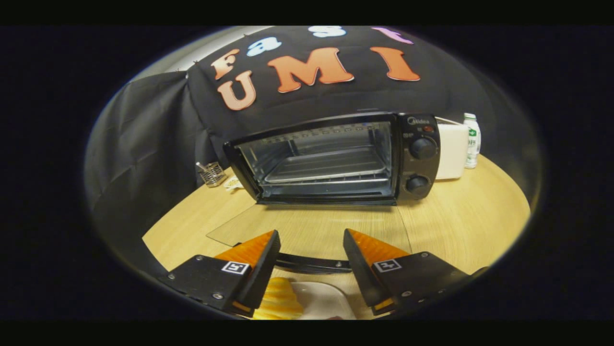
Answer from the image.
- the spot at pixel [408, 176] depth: 14.4 cm
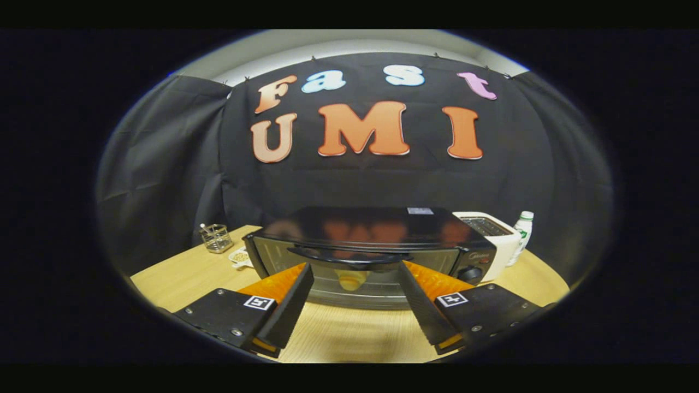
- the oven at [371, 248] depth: 16.9 cm
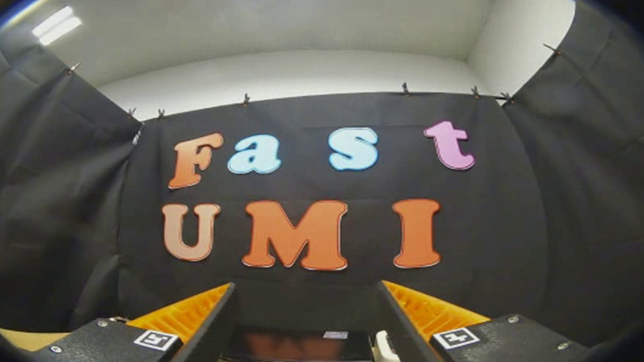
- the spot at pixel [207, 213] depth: 72.0 cm
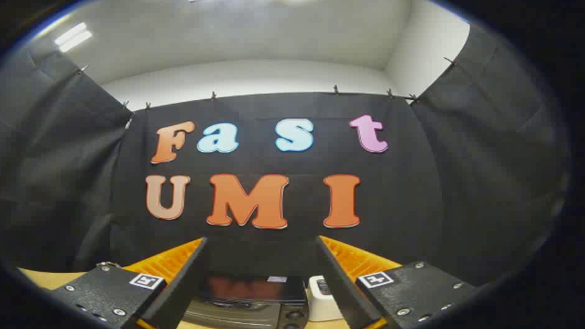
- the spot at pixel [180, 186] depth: 64.5 cm
